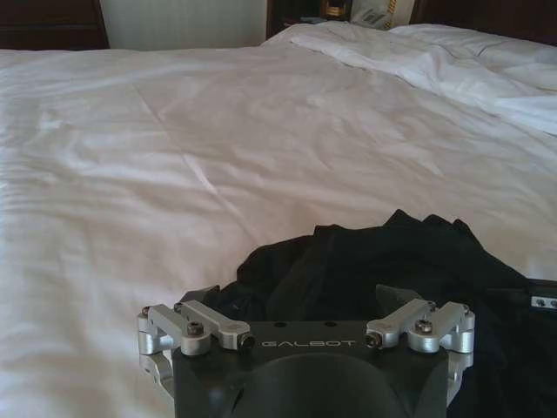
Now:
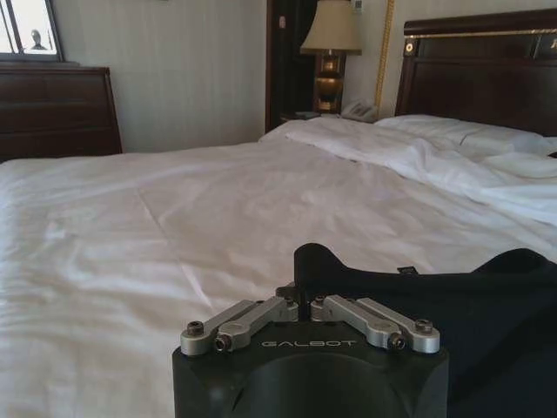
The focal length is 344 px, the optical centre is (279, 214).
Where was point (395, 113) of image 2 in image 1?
[410, 21]
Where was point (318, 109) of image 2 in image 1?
[325, 14]
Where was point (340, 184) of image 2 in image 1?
[348, 89]
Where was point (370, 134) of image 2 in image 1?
[382, 41]
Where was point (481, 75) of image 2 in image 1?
out of view
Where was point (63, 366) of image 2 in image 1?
[73, 239]
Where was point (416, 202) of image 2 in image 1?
[426, 111]
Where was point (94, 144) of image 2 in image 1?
[80, 45]
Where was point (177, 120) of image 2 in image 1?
[170, 23]
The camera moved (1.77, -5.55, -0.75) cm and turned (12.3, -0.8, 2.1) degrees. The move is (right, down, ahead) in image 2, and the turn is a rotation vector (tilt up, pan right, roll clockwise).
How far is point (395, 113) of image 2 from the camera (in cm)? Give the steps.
In image 1: (410, 21)
Lens distortion: small
Corrected for the turn = (410, 21) rotated by (-12.3, 0.8, -2.1) degrees = (398, 104)
Parallax in y = 104 − 113 = -9 px, too small to triangulate
Depth by eye ≈ 225.1 cm
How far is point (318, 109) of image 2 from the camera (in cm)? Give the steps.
In image 1: (325, 14)
Lens distortion: small
Corrected for the turn = (325, 14) rotated by (-12.3, 0.8, -2.1) degrees = (320, 101)
Parallax in y = 101 − 109 = -8 px, too small to triangulate
Depth by eye ≈ 256.2 cm
